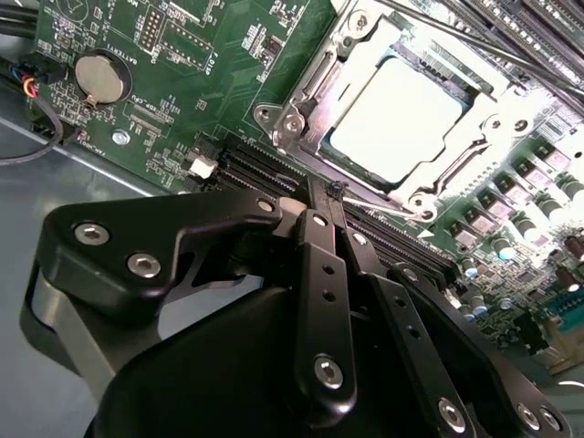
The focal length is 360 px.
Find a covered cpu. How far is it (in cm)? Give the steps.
Position in the image: (406, 119)
Edge pixels: (366, 169), (431, 81)
Size in the image = √((431 − 366)² + (169 − 81)²) = 109 px
True size ≈ 4.3 cm
Depth = focal length × true size ÷ size in the image = 360 × 4.3 ÷ 109 = 14.2 cm
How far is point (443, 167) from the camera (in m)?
0.160
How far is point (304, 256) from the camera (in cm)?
9.4
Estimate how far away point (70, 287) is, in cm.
6.7
